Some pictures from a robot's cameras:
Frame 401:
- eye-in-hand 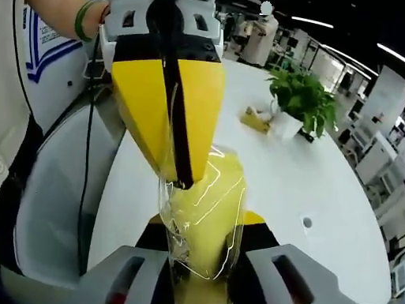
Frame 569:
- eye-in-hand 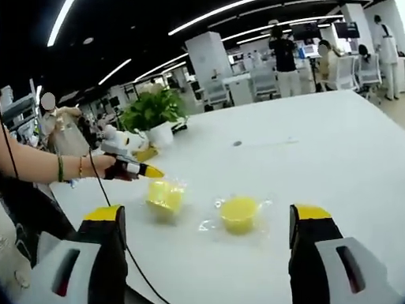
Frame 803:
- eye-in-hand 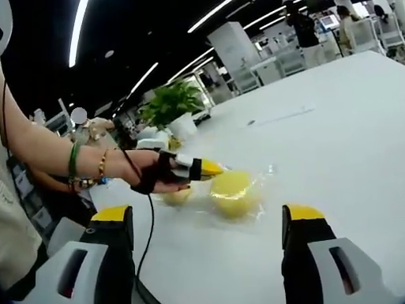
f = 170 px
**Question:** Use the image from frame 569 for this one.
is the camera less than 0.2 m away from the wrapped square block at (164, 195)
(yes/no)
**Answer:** no

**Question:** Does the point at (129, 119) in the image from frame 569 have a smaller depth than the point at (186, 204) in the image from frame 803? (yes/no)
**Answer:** no

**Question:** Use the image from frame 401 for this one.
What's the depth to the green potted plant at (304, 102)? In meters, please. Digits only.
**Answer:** 0.551

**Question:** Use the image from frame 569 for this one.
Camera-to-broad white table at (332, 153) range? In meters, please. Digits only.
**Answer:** 0.378

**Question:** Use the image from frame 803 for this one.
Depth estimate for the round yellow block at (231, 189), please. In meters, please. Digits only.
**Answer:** 0.290

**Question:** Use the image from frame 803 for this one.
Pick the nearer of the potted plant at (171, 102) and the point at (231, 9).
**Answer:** potted plant at (171, 102)

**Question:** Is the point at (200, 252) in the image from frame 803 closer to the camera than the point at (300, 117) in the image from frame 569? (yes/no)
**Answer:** yes

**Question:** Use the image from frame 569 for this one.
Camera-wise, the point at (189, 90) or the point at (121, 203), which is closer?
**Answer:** point at (121, 203)

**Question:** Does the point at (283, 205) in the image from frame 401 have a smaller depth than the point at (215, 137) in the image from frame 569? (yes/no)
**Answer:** yes

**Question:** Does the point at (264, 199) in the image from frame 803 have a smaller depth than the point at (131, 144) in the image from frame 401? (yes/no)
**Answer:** yes

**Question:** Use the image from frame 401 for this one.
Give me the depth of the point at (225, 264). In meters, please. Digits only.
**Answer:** 0.068

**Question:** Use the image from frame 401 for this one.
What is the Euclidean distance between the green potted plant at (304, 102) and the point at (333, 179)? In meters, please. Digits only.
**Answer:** 0.404

